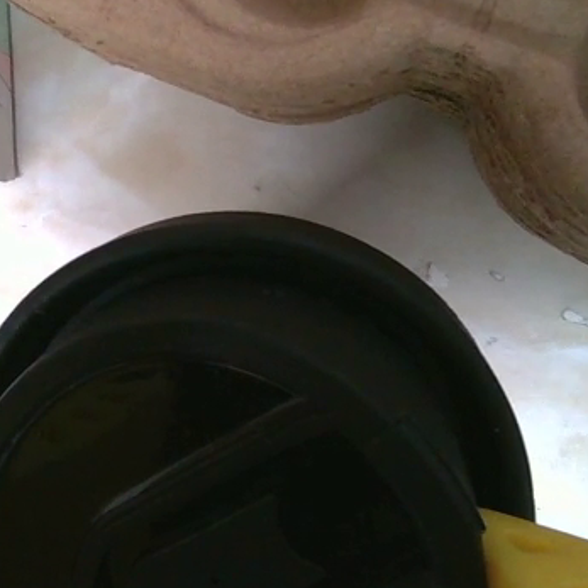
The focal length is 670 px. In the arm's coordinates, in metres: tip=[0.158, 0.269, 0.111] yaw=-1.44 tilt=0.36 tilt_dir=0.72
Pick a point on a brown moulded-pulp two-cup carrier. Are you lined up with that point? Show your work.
Brown moulded-pulp two-cup carrier: at (568, 16)
Spot straight below the gripper: (209, 547)
Error right in the image ≈ 0.051 m
Error up in the image ≈ 0.077 m
Image right, in the arm's axes = (cos(yaw), sin(yaw)) = (cos(-1.44), sin(-1.44)) = (0.130, -0.991)
Image up, in the arm's axes = (-sin(yaw), cos(yaw)) = (0.991, 0.130)
Move = error right × image right + error up × image up = 0.051 × (0.130, -0.991) + 0.077 × (0.991, 0.130) = (0.083, -0.041) m
Target = tip + move = (0.158, 0.269) + (0.083, -0.041) = (0.241, 0.228) m
Length of the move = √(0.083² + (-0.041)²) = 0.093 m
Lined up (within 0.02 m)? 0.093 ≥ 0.02, so no
